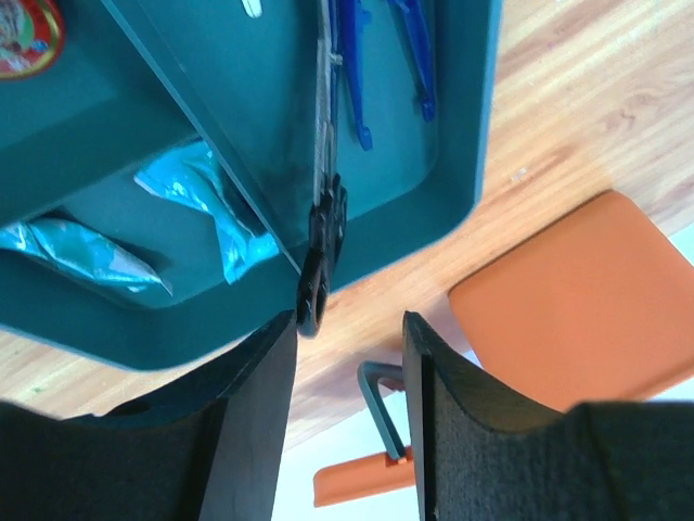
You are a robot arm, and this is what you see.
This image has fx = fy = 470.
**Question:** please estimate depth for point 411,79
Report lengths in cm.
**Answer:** 15.4 cm

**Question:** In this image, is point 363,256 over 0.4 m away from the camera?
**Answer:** no

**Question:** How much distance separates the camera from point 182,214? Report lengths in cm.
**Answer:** 16.4 cm

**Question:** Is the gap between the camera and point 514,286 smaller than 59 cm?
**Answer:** yes

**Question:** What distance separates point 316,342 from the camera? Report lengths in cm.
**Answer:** 32.4 cm

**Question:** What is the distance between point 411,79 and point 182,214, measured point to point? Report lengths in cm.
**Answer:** 9.0 cm

